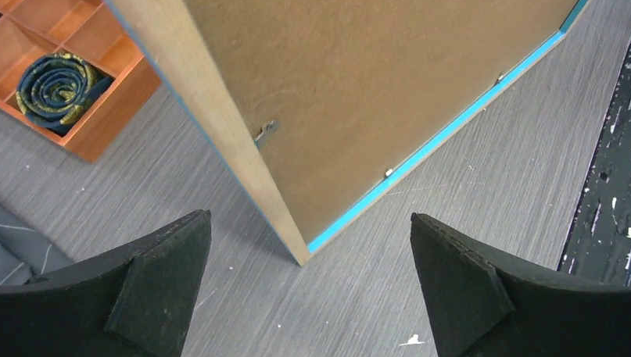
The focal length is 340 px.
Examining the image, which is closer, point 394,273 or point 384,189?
point 394,273

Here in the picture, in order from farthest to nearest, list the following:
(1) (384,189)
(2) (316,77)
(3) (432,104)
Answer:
1. (1) (384,189)
2. (3) (432,104)
3. (2) (316,77)

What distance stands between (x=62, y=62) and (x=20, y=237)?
0.18 m

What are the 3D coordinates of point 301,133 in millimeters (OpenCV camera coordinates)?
(-8, -24, 181)

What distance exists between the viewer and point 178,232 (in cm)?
11.6

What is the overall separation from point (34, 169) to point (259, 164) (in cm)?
35.1

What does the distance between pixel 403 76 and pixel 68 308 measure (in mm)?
207

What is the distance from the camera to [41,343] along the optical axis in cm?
5.9

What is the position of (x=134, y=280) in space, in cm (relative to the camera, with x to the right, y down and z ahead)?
(-4.7, 2.7, 8.7)

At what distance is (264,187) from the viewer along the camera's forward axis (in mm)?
184

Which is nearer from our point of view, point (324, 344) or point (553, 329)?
point (553, 329)

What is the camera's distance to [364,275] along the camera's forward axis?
13.14 inches

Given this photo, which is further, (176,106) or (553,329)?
(176,106)

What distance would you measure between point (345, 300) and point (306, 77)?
9.56 inches

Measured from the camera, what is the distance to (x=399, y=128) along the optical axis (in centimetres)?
28.4

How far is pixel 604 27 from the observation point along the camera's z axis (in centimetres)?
43.4

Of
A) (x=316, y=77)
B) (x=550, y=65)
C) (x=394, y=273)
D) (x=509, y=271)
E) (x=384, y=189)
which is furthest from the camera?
(x=550, y=65)

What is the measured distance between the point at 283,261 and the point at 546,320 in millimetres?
292

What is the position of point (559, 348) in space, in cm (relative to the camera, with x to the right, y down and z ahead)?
(4.4, 3.1, 6.1)

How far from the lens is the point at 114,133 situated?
37.8cm

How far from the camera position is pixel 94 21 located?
0.38 metres

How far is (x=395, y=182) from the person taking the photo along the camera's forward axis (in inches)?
14.25

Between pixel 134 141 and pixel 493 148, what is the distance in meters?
0.41
